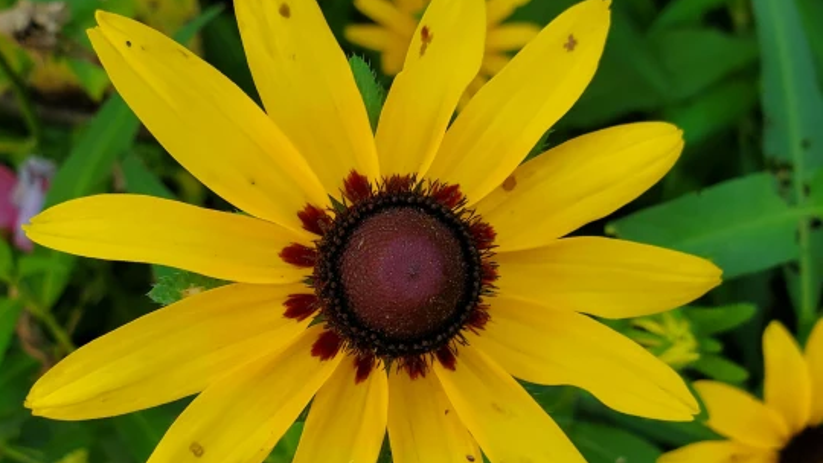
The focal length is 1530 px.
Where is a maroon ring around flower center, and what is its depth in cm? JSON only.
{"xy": [395, 273], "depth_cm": 18.4}
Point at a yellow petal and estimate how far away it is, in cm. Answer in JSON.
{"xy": [166, 354], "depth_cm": 18.1}
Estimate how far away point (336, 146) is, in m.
0.185
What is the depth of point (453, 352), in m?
0.193
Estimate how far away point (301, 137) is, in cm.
18.4
